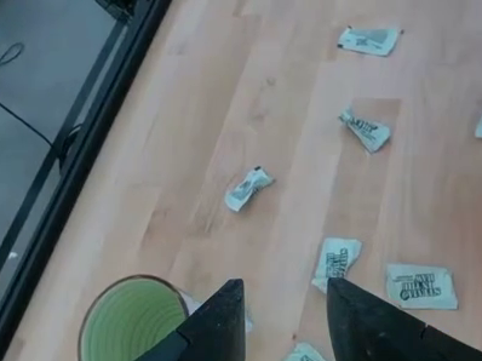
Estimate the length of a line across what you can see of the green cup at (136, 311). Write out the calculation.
Real size ≈ 8.3 cm
Edge pixels: (78, 358), (171, 284)
Size in pixels = sqrt((171 - 78)^2 + (358 - 284)^2) = 119 px
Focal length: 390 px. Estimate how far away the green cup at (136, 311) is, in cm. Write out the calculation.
Distance = focal length * real size / size in pixels = 390 * 8.3 / 119 = 27.2 cm
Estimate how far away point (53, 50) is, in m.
2.24
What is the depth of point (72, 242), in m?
0.46
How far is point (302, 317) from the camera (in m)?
0.34
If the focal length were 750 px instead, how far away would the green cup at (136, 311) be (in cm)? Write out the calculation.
Distance = focal length * real size / size in pixels = 750 * 8.3 / 119 = 52.3 cm
